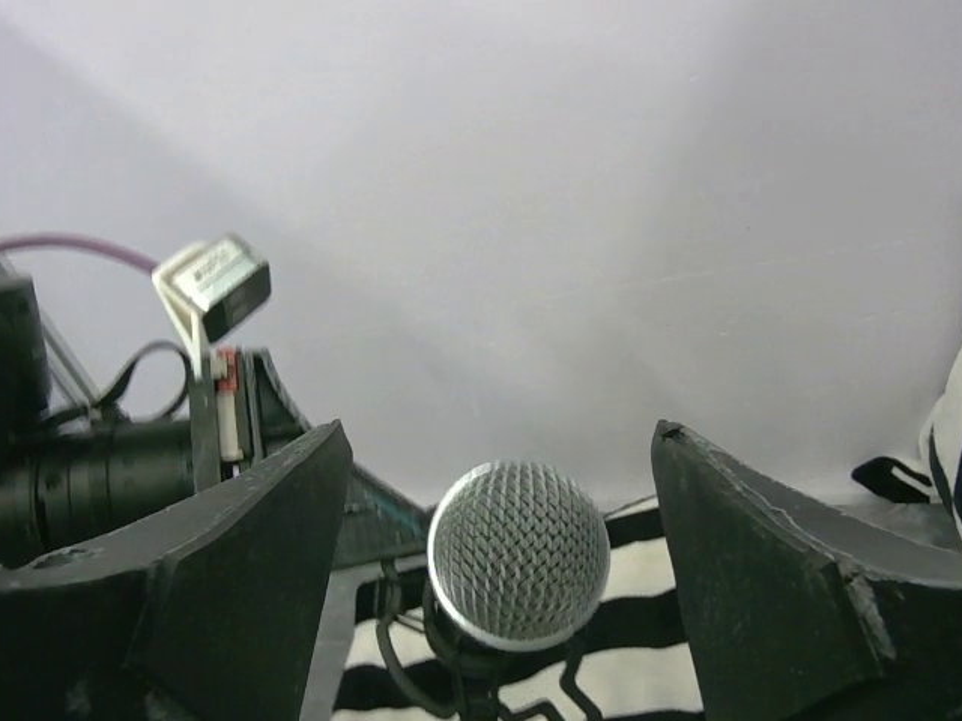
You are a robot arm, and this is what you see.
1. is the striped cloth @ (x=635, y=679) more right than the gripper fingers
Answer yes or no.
yes
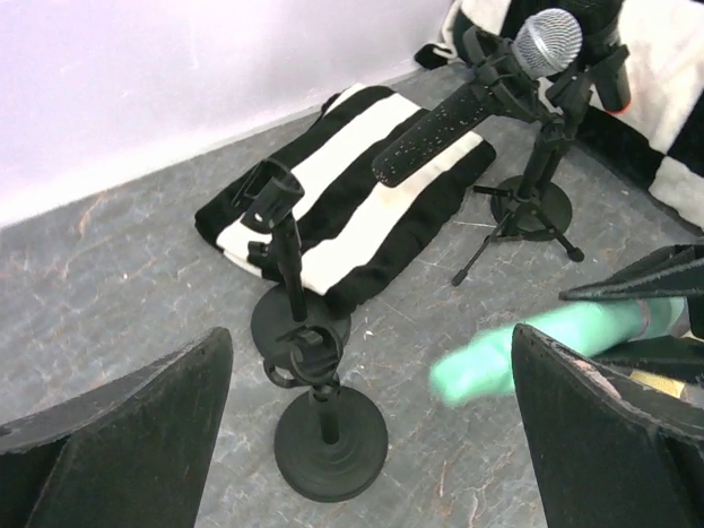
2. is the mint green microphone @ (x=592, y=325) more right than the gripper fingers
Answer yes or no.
yes
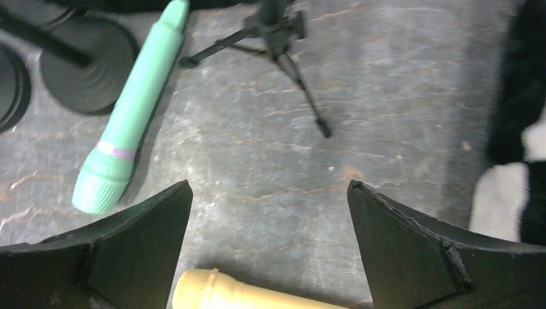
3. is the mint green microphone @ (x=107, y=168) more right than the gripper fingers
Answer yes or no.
no
